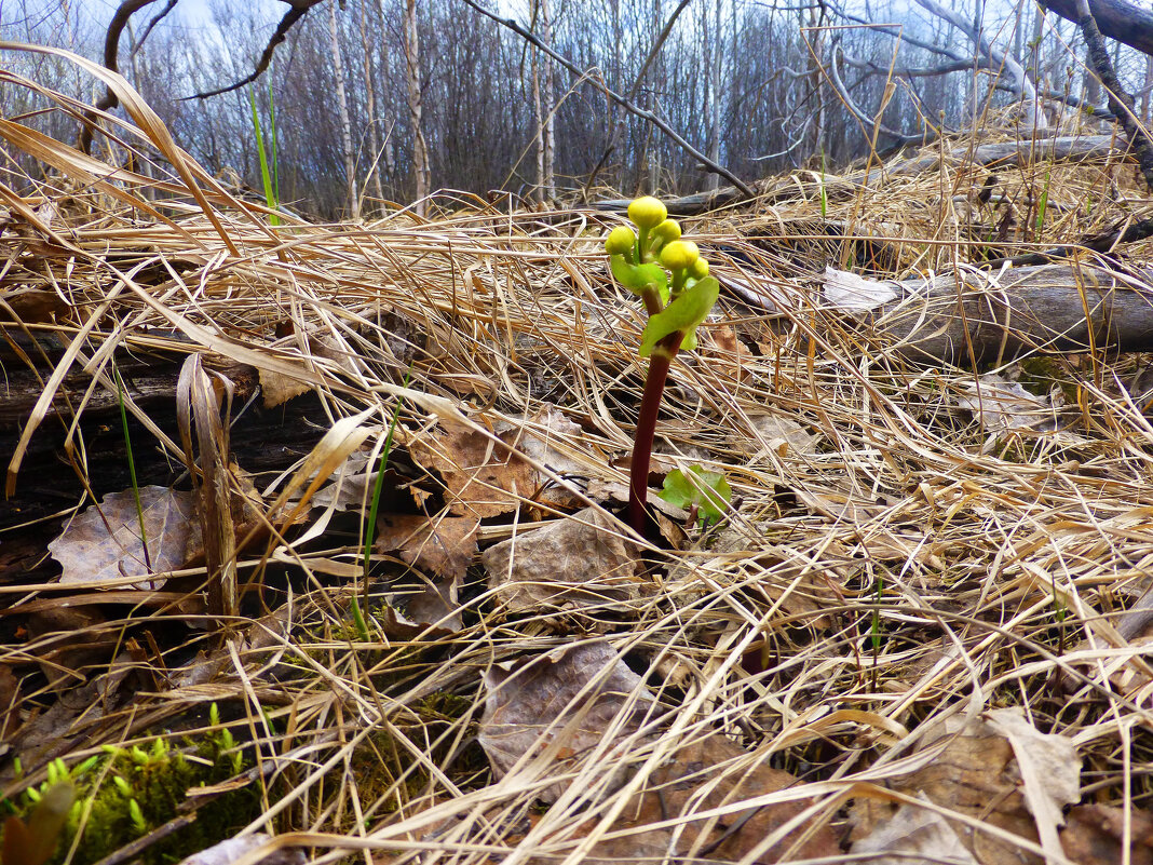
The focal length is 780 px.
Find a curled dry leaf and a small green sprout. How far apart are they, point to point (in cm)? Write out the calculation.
Curled dry leaf: at (504, 467), depth ≈ 31.1 cm
Small green sprout: at (666, 310), depth ≈ 24.7 cm
Difference across the image ≈ 7.8 cm
Depth difference = 31.1 - 24.7 = 6.4 cm
Distance = √(difference across the image² + depth difference²) = √(7.8² + 6.4²) = 10.1 cm
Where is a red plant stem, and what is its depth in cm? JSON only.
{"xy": [649, 430], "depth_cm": 27.2}
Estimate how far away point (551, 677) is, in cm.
23.4
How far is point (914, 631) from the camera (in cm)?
24.8
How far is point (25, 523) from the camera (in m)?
0.265
